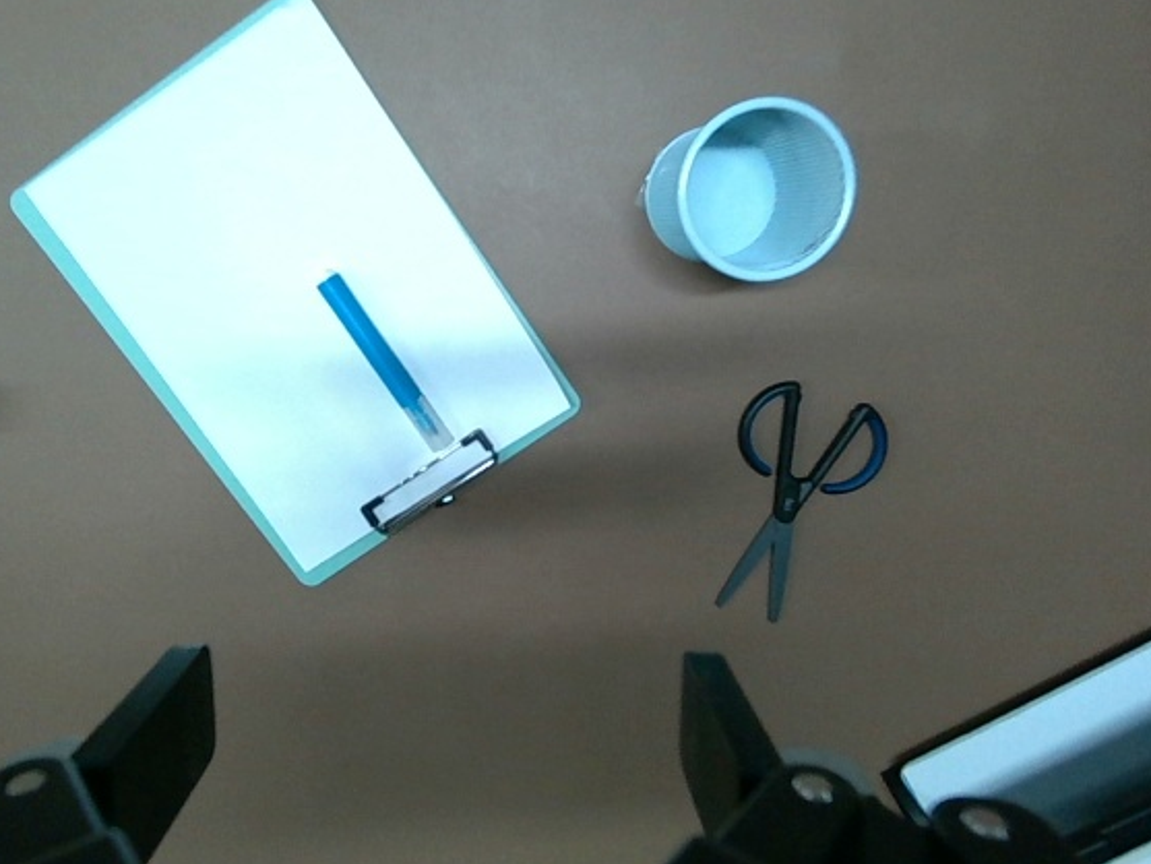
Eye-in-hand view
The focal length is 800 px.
Is the width of the white notepad located at x=261, y=176 above 130 millimetres? Return a boolean. true
What depth would a depth sensor at the camera report for the scissors located at x=794, y=490? Use a full sentence. In this image, the depth of the scissors located at x=794, y=490 is roughly 524 millimetres.
